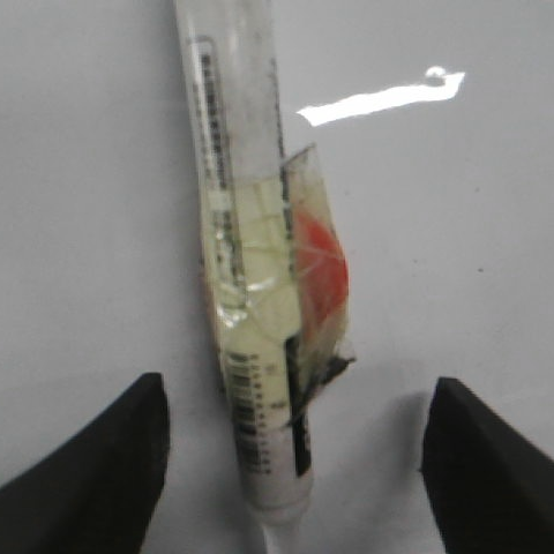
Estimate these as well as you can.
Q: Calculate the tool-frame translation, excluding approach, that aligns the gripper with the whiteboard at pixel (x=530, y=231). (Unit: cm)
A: 5.2cm right and 3.2cm up
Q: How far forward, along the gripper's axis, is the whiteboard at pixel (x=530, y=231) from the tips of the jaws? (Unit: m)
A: 0.022m
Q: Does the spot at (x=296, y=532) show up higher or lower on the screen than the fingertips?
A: lower
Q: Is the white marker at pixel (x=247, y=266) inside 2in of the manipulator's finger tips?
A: yes
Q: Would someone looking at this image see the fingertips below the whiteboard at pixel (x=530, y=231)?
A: yes
